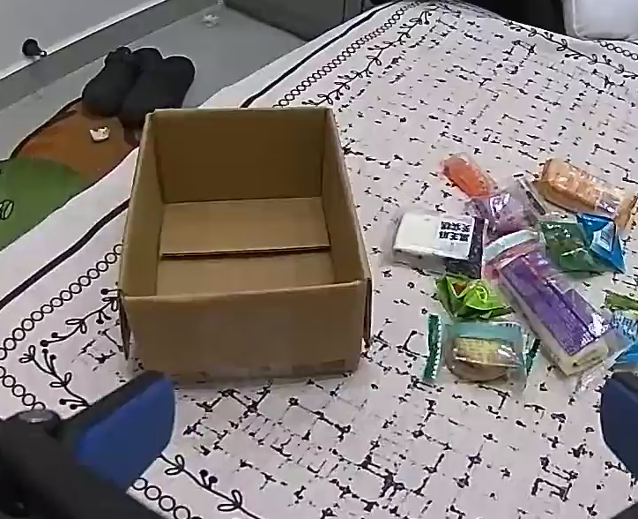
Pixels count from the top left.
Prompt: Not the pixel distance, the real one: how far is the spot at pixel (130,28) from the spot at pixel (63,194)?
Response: approx. 61.4 cm

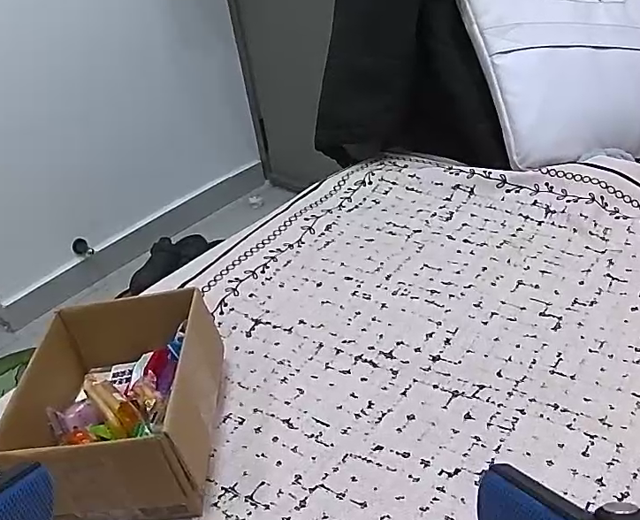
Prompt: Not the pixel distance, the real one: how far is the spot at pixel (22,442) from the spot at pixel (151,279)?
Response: approx. 105.9 cm

